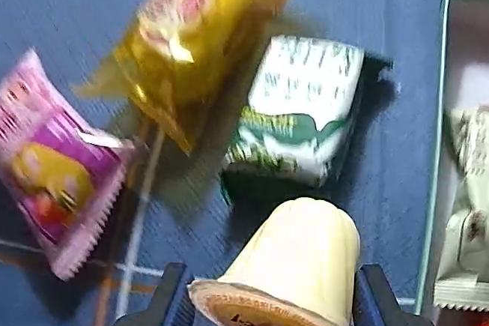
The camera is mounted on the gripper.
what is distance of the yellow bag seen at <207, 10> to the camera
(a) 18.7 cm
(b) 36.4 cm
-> (a) 18.7 cm
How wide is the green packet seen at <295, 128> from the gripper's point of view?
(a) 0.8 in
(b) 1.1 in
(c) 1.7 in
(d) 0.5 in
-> (c) 1.7 in
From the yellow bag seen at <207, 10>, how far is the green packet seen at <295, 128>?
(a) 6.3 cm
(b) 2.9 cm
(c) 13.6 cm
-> (a) 6.3 cm
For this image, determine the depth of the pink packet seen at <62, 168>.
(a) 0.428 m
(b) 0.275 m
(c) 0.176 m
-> (c) 0.176 m
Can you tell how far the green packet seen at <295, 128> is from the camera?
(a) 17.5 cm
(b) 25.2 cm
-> (a) 17.5 cm
